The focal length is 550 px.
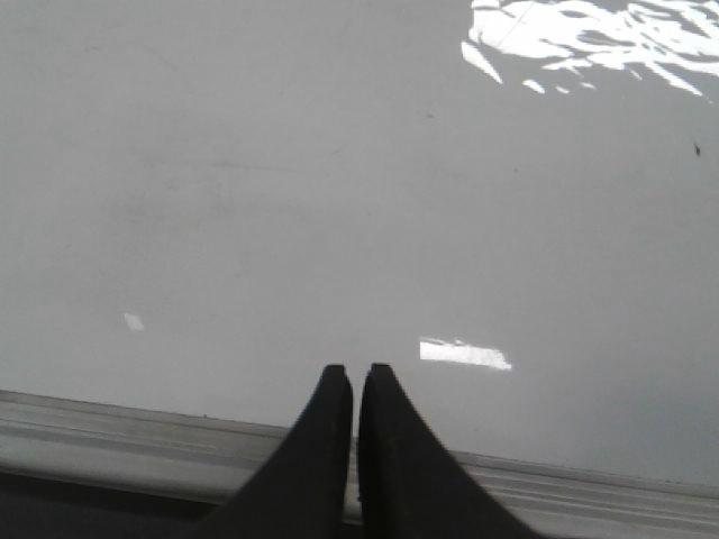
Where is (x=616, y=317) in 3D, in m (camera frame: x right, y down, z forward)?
(0.073, 0.020, 0.159)

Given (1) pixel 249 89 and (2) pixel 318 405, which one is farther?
(1) pixel 249 89

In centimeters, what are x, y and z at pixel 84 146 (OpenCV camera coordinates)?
(-8.5, -3.1, 17.2)

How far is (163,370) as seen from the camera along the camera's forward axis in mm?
168

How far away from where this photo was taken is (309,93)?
17.0 cm

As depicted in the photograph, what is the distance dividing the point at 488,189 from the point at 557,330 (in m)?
0.046

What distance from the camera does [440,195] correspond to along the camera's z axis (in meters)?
0.165

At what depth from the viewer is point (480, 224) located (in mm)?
164

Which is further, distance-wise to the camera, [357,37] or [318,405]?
[357,37]

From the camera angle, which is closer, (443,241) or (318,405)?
(318,405)

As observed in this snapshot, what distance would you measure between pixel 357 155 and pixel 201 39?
6.1 cm

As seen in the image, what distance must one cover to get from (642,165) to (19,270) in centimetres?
19.1

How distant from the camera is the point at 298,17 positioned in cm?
17.2

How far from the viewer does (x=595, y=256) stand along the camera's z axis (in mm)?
161

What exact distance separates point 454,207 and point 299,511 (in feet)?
0.373

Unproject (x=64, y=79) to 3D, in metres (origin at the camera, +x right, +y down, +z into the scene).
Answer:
(-0.091, -0.052, 0.173)

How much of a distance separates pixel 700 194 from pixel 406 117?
0.087 m

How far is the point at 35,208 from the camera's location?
171mm

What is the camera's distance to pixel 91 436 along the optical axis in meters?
0.157

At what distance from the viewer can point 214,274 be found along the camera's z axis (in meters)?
0.166

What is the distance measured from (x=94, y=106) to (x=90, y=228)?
1.49 inches
